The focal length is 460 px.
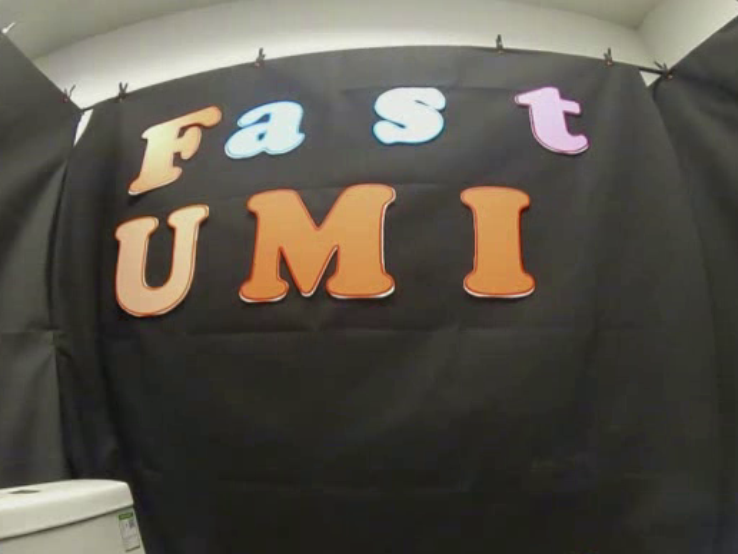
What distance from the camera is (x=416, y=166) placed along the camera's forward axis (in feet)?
4.342

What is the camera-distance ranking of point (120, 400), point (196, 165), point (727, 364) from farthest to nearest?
1. point (196, 165)
2. point (120, 400)
3. point (727, 364)

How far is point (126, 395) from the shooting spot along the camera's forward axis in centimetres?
125.7

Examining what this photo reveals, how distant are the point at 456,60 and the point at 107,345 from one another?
5.206ft

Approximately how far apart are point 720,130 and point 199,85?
182.2 centimetres

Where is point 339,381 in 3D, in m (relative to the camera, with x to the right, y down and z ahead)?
(-0.079, 0.305, 1.163)

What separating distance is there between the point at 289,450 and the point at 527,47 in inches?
69.56

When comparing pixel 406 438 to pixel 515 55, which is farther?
pixel 515 55

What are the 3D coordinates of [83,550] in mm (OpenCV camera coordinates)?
(-452, 402, 456)

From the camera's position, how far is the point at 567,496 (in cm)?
97.8

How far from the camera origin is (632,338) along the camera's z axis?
1079 mm

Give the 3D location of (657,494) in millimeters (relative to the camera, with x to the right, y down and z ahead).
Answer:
(770, 643, 923)

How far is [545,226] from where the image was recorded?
121.8cm

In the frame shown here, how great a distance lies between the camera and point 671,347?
1047mm

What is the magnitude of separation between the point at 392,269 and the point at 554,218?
1.585 ft

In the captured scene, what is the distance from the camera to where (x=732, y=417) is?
911 mm

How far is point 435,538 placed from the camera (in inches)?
39.36

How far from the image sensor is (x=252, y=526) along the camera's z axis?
1098 mm

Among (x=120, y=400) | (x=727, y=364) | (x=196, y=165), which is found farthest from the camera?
(x=196, y=165)

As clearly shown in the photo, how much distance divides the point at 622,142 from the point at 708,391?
3.063 feet

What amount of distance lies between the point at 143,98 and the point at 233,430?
1.570m

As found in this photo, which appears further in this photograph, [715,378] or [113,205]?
[113,205]

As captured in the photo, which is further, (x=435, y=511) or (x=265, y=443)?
(x=265, y=443)
